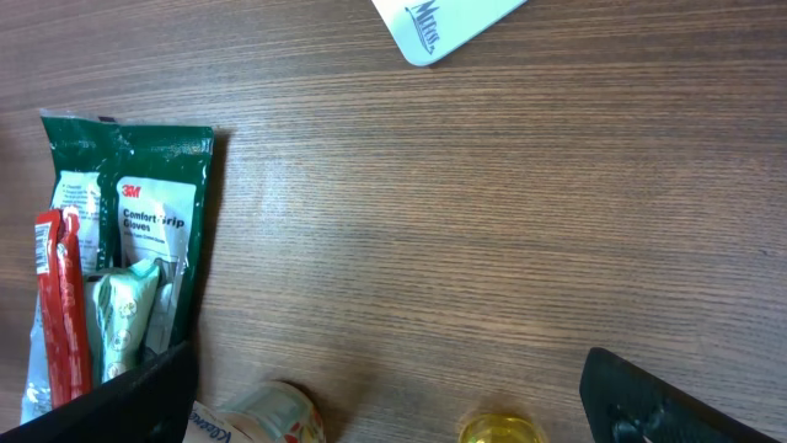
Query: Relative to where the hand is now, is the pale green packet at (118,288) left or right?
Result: left
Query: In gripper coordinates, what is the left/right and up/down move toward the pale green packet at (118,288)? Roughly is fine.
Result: 0.17 metres to the left, 0.07 metres down
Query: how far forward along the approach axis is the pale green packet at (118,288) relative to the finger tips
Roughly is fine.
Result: 0.14 metres
